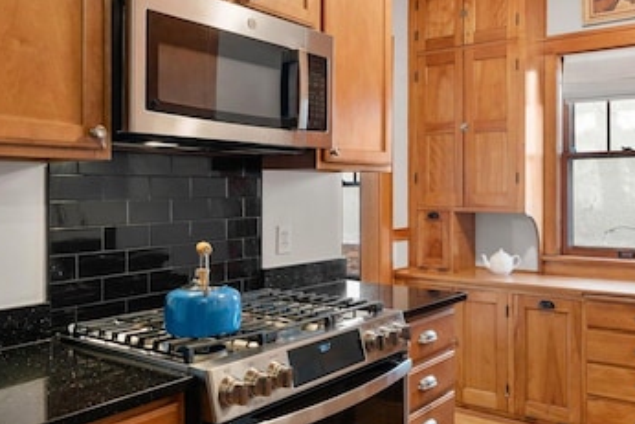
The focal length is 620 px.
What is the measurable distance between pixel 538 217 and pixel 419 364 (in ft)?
6.00

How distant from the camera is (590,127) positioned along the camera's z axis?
3716 mm

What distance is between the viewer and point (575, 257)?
12.1 ft

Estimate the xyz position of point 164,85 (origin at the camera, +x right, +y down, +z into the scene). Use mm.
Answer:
(-395, -337, 1723)

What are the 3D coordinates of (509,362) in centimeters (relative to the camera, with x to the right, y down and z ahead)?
(112, 88, 349)

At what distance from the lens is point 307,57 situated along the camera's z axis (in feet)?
6.92

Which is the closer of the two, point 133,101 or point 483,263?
point 133,101

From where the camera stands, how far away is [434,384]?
238 centimetres

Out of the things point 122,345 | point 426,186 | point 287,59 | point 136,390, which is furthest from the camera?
point 426,186

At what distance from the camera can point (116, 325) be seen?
75.4 inches

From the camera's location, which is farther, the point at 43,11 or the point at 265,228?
the point at 265,228

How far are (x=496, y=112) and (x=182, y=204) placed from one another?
7.30ft

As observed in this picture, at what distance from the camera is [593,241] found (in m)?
3.71

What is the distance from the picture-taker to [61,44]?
1.63 metres

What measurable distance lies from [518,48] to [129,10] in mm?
2643

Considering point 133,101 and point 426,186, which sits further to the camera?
point 426,186

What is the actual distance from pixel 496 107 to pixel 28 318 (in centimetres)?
282

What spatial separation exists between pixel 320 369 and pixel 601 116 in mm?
2824

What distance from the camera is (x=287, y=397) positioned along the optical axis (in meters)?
1.64

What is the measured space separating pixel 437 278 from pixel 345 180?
901 millimetres

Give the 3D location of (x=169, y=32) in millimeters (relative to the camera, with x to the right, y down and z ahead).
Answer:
(-385, -484, 1737)

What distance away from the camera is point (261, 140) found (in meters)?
1.96

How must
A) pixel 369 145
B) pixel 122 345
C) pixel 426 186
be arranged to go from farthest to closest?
pixel 426 186, pixel 369 145, pixel 122 345
